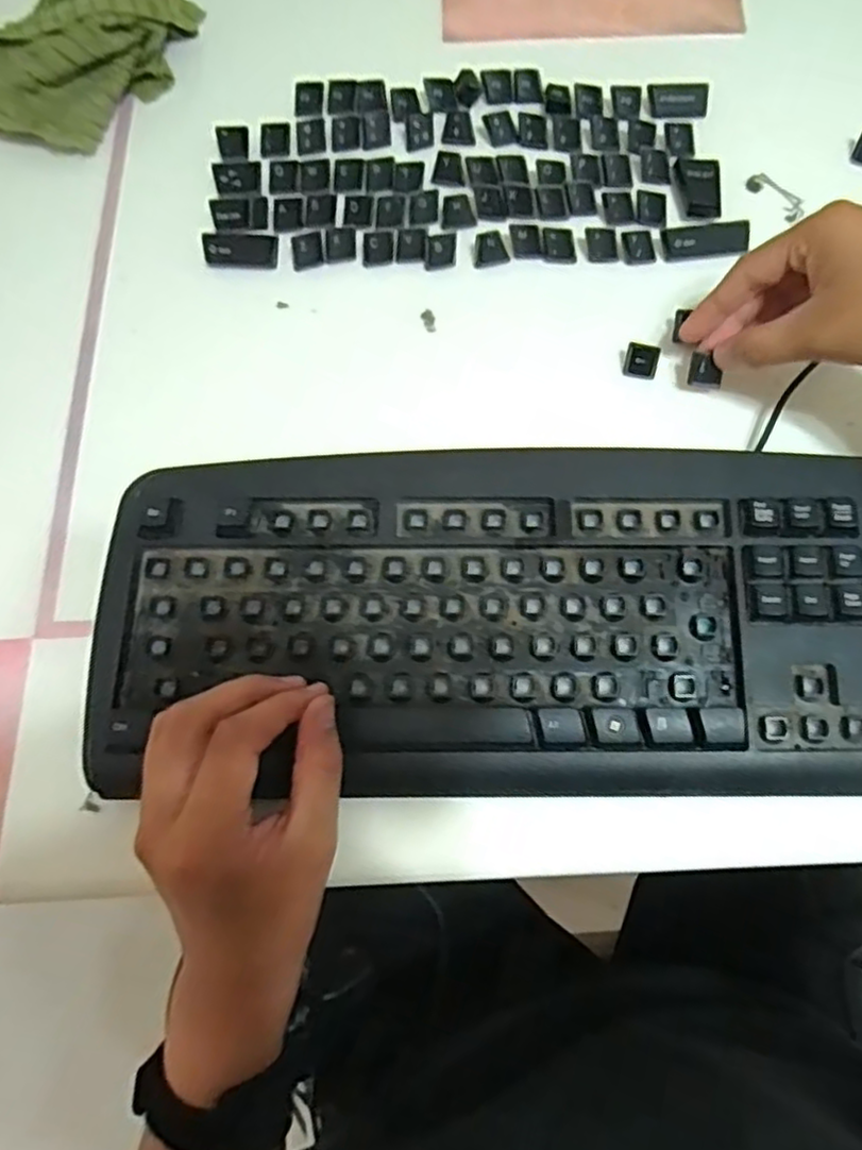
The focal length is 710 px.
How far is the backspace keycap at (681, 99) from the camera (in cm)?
43.8
